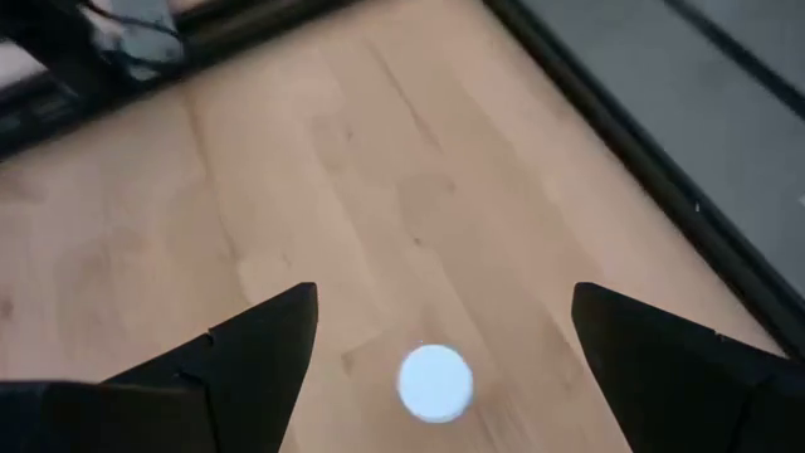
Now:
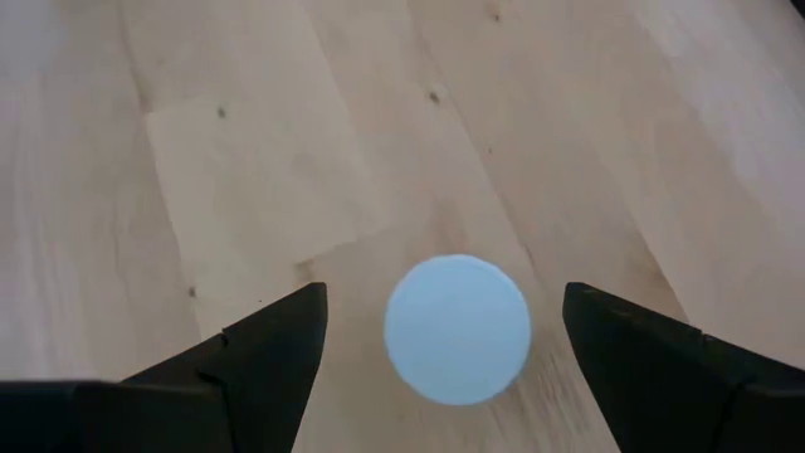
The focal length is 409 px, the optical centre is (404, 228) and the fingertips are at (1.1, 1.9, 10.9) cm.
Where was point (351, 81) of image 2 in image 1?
[365, 233]
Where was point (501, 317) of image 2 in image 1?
[455, 376]
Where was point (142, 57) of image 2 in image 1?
[232, 225]
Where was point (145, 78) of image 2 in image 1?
[234, 240]
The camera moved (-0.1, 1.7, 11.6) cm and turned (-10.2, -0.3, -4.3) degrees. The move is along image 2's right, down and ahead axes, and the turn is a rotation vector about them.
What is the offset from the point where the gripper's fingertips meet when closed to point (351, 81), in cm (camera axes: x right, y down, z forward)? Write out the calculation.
Match in image 1: (365, 233)
Lens distortion: small
With the camera's turn undone = (365, 233) rotated by (10.2, 0.3, 4.3) degrees = (369, 157)
Shift in y = 157 - 81 = 76 px
Pixels from centre = 157 - 228 = -71 px
Depth = (focal length * move down - pixels from centre * move ahead) / shift = (409 * 1.7 - (-71) * 11.6) / 76 = (695.3 - (-823.6)) / 76 = 1518.9 / 76 = 20.0 cm
Right of the camera = (x - centre x) * depth / focal length = (351 - 404) * 20.0 / 409 = -2.6 cm
Down from the camera = (y - centre y) * depth / focal length = (81 - 228) * 20.0 / 409 = -7.2 cm
Offset = (right, down, depth) - fingertips = (-2.6, -7.2, 20.0) - (1.1, 1.9, 10.9) = (-3.7, -9.1, 9.1) cm
Between the fingers? no
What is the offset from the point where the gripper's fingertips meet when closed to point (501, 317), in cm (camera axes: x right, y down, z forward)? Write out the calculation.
Match in image 1: (455, 376)
Lens distortion: small
With the camera's turn undone = (455, 376) rotated by (10.2, 0.3, 4.3) degrees = (447, 301)
Shift in x = 447 - 501 = -54 px
Pixels from centre = 447 - 404 = 43 px
Depth = (focal length * move right - pixels from centre * move ahead) / shift = (409 * (-0.1) - 43 * 11.6) / (-54) = (-40.9 - 498.8) / (-54) = -539.7 / (-54) = 10.0 cm
Right of the camera = (x - centre x) * depth / focal length = (501 - 404) * 10.0 / 409 = 2.4 cm
Down from the camera = (y - centre y) * depth / focal length = (317 - 228) * 10.0 / 409 = 2.2 cm
Offset = (right, down, depth) - fingertips = (2.4, 2.2, 10.0) - (1.1, 1.9, 10.9) = (1.3, 0.3, -0.9) cm
Between the fingers? yes
